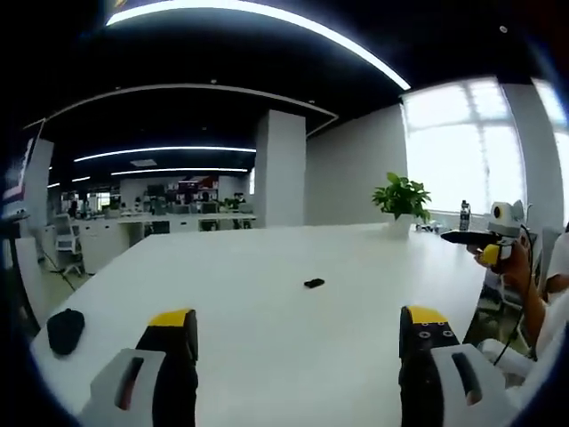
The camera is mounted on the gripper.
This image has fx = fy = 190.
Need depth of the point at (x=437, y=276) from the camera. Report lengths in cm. 34.4
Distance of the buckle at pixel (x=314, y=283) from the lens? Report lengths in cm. 35.8
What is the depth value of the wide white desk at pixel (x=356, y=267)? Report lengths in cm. 45.6
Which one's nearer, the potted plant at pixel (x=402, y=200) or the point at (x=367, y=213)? potted plant at pixel (x=402, y=200)
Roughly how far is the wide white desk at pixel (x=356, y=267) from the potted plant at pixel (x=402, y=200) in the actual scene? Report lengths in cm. 67.3
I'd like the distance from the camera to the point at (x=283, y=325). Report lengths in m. 0.223
